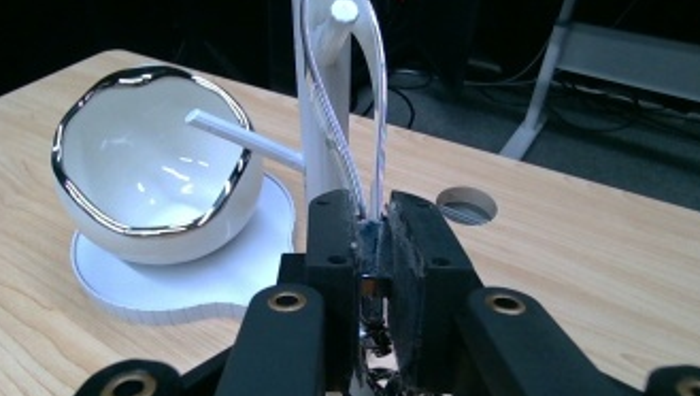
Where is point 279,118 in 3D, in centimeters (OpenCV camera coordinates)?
(-7.5, -8.5, 49.5)

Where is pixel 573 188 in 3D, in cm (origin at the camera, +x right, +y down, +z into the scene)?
(19.4, -0.8, 41.1)

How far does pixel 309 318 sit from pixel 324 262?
0.53 inches

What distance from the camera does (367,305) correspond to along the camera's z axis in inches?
3.85

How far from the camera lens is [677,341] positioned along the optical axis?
29.2 centimetres

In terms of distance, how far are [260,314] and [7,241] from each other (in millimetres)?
388

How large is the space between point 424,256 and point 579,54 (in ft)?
5.272

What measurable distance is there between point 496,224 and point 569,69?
1335 mm

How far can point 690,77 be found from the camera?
1358 millimetres

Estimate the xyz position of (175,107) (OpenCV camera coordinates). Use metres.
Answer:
(-0.122, -0.063, 0.320)

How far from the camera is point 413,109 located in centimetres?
180.3

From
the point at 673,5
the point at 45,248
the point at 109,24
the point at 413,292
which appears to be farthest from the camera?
the point at 673,5

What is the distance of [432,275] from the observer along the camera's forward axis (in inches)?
3.07

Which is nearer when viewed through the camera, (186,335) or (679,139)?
(186,335)

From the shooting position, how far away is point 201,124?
179mm

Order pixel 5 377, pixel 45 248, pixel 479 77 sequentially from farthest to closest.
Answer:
pixel 479 77
pixel 45 248
pixel 5 377

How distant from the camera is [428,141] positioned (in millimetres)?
467

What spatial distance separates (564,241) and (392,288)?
0.308 meters

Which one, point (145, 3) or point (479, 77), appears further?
point (479, 77)

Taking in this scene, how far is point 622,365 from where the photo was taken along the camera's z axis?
279mm

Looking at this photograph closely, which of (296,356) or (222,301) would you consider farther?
(222,301)

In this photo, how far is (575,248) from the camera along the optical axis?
0.355m

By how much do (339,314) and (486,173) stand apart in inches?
14.54
